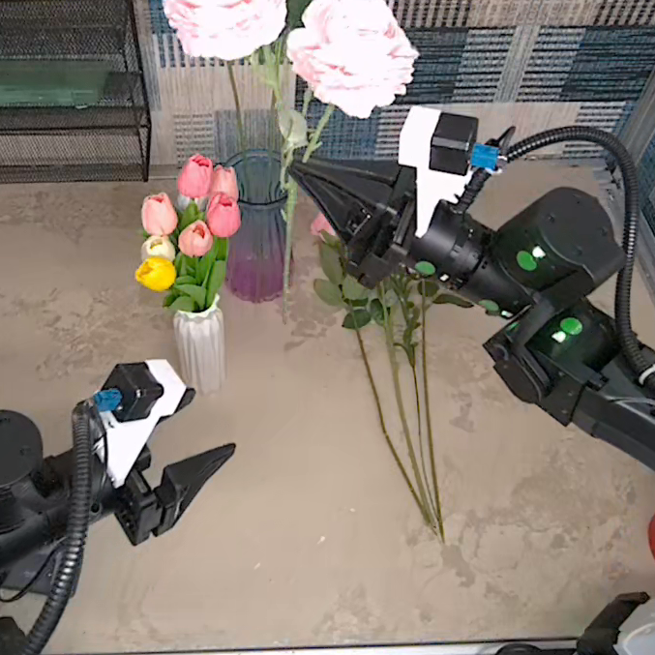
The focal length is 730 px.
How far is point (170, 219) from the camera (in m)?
0.746
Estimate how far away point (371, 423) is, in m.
0.943
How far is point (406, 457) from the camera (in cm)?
92.0
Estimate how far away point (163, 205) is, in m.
0.737
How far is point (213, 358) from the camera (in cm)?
90.5
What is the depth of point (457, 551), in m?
0.850
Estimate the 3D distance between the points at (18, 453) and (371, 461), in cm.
56.3
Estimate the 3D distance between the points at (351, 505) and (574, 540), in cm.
25.9
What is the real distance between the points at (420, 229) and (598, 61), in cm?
77.1
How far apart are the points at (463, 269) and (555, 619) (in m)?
0.497
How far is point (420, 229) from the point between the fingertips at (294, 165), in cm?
10.9
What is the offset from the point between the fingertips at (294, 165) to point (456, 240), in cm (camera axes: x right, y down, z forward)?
11.8, 5.8, -2.6
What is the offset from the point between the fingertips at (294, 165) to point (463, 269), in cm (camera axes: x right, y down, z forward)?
12.8, 8.0, -1.4
